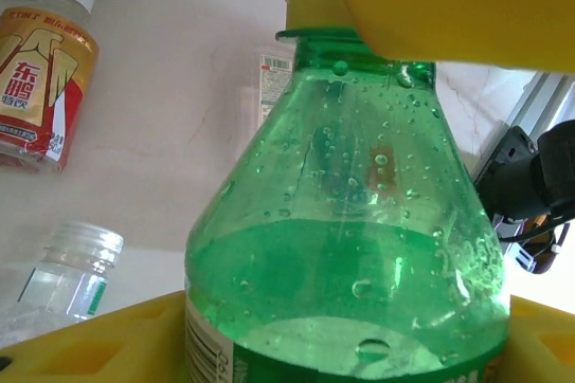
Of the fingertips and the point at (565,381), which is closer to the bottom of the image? the point at (565,381)
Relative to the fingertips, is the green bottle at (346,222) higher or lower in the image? higher
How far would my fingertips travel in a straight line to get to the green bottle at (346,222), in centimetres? 4.0 centimetres
